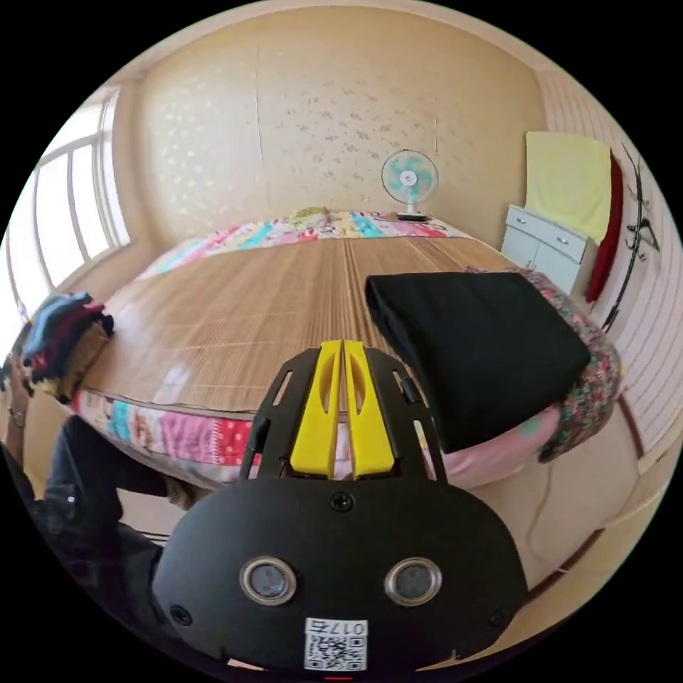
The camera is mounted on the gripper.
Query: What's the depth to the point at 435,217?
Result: From the viewpoint of this photo, the point at 435,217 is 1233 mm away.
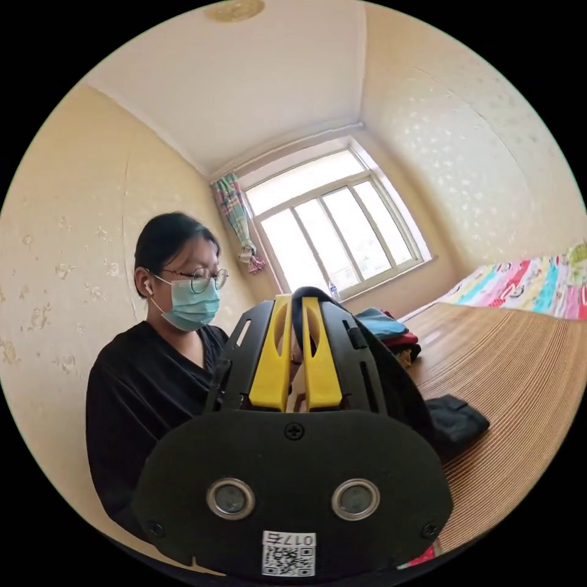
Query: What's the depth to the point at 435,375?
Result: From the viewpoint of this photo, the point at 435,375 is 509 mm away.
